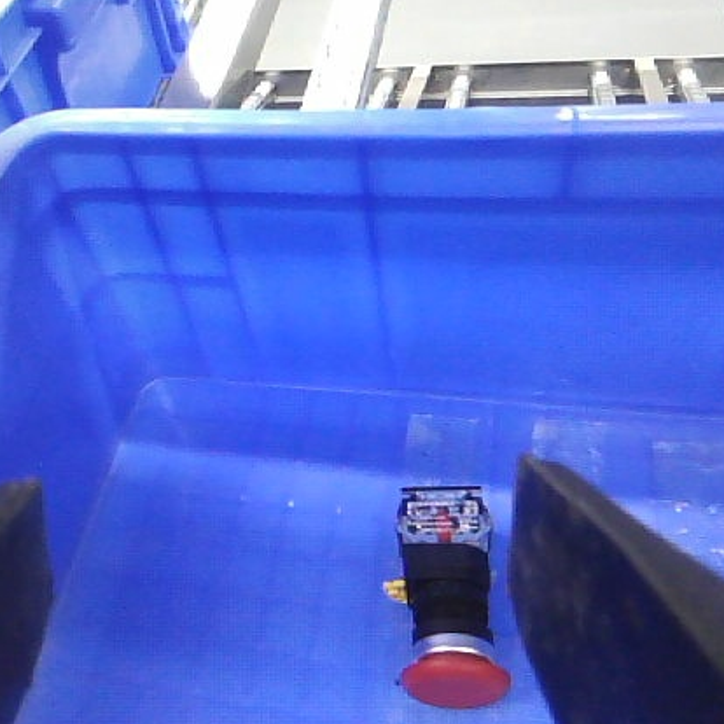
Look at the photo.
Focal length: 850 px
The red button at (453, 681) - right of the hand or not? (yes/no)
yes
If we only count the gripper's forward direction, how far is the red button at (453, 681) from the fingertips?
about 13.1 cm
